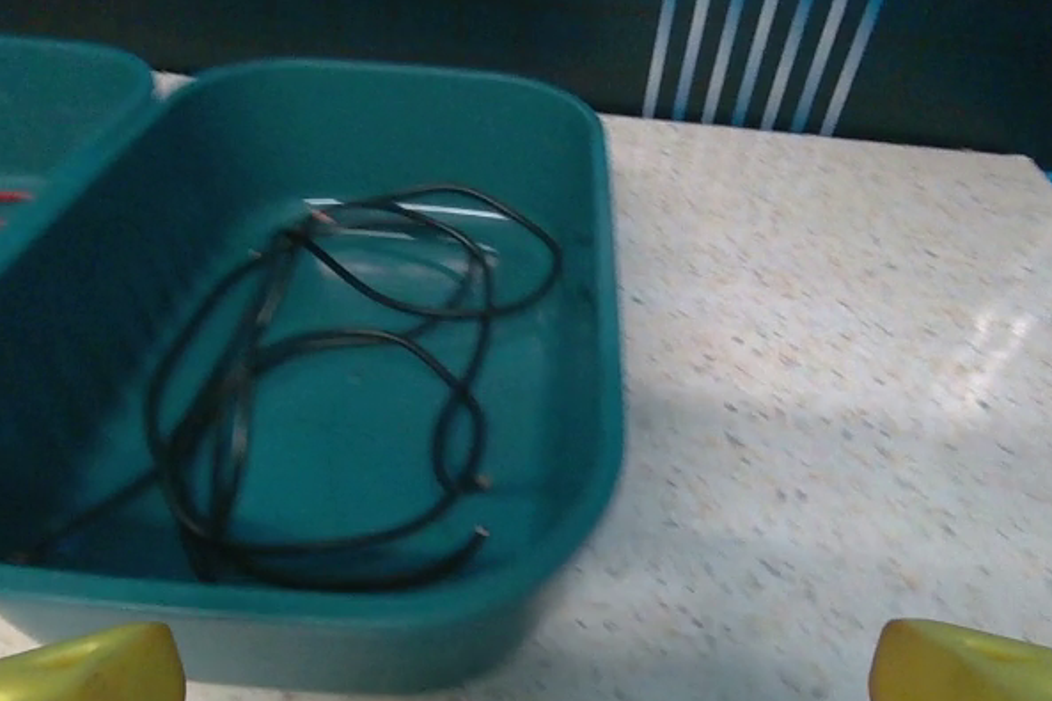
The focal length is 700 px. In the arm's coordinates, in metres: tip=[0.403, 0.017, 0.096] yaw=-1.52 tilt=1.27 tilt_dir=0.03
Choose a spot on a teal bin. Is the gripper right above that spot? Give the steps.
Teal bin: at (194, 189)
Where the gripper would land: below the image
Offset right in the image ≈ -0.122 m
Offset up in the image ≈ 0.206 m
Image right, in the arm's axes = (cos(yaw), sin(yaw)) = (cos(-1.52), sin(-1.52)) = (0.051, -0.999)
Image up, in the arm's axes = (-sin(yaw), cos(yaw)) = (0.999, 0.051)
Move = offset right × image right + offset up × image up = -0.122 × (0.051, -0.999) + 0.206 × (0.999, 0.051) = (0.200, 0.132) m
New position = tip + move = (0.403, 0.017) + (0.200, 0.132) = (0.603, 0.149) m
Length of the move = √(0.200² + 0.132²) = 0.240 m
Lined up (within 0.02 m)? 0.240 ≥ 0.02, so no
